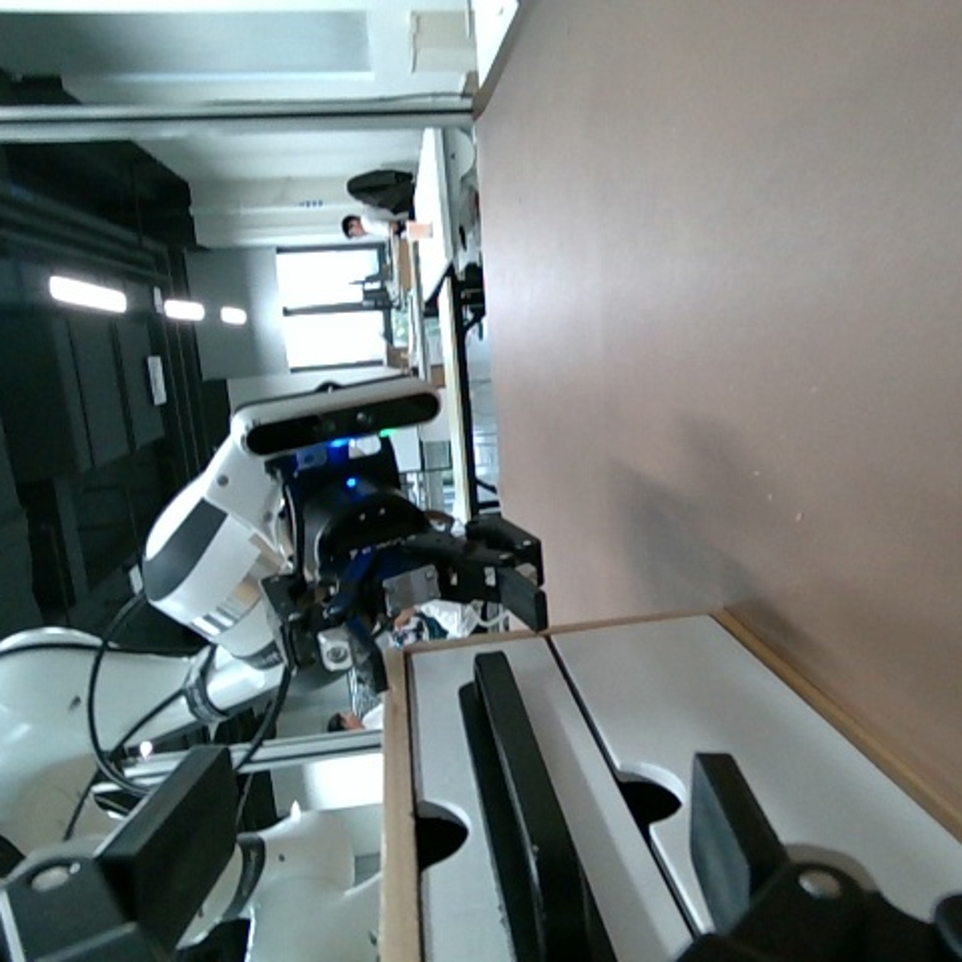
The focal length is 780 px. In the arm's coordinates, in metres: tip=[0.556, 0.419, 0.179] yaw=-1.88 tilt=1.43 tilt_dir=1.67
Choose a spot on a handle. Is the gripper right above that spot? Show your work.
Handle: pixel (520, 812)
Where the gripper would land: right of the picture
Offset right in the picture ~ -0.039 m
Offset up in the picture ~ -0.070 m
Picture right, in the arm's axes = (cos(yaw), sin(yaw)) = (cos(-1.88), sin(-1.88)) = (-0.304, -0.953)
Picture up, in the arm's axes = (-sin(yaw), cos(yaw)) = (0.953, -0.304)
Move = offset right * picture right + offset up * picture up = -0.039 * (-0.304, -0.953) + (-0.070) * (0.953, -0.304) = (-0.055, 0.058) m
Target = tip + move = (0.556, 0.419) + (-0.055, 0.058) = (0.501, 0.477) m
Distance to move = sqrt((-0.055)**2 + 0.058**2) = 0.080 m
Lined up (within 0.02 m)? 0.080 >= 0.02, so no
